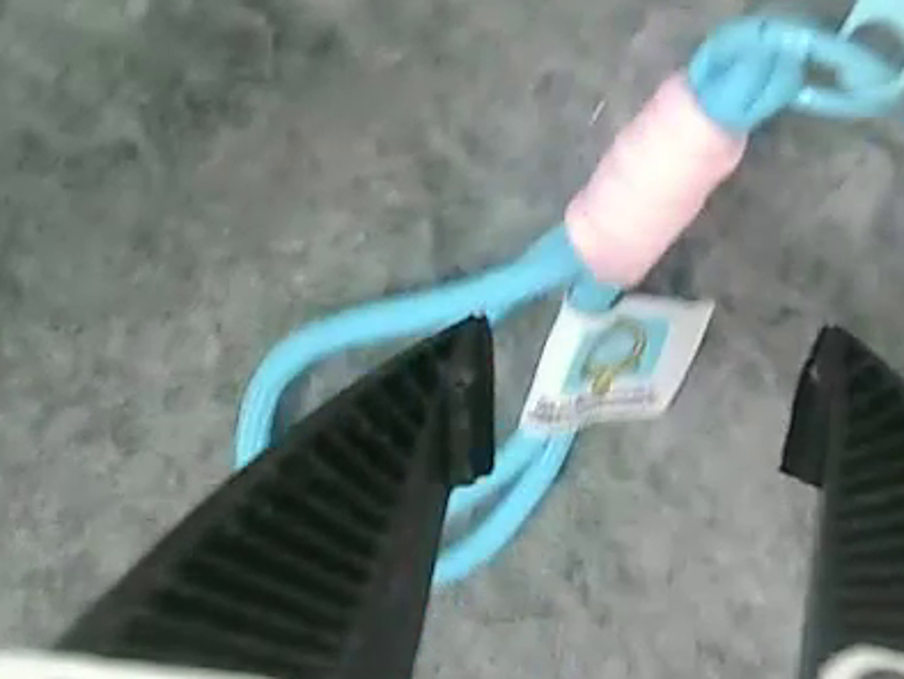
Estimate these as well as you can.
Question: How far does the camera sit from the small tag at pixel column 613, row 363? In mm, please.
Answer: The camera is 184 millimeters from the small tag at pixel column 613, row 363.

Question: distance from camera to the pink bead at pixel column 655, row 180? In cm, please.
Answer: It's about 16.3 centimeters away.

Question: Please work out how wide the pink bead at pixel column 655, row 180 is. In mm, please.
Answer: About 18 millimeters, judging by the image.

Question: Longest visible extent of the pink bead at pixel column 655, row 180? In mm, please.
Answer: close to 31 millimeters

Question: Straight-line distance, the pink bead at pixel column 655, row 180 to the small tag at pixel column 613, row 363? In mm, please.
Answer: Just about 39 millimeters.

